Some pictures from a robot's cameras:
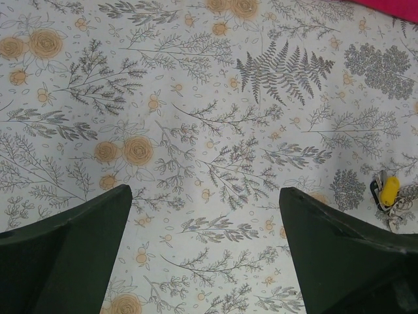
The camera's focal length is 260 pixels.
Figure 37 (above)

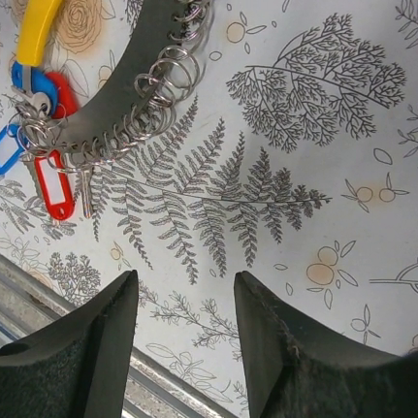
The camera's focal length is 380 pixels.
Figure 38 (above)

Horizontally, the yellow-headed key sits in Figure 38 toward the left.
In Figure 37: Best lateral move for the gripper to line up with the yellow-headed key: right.
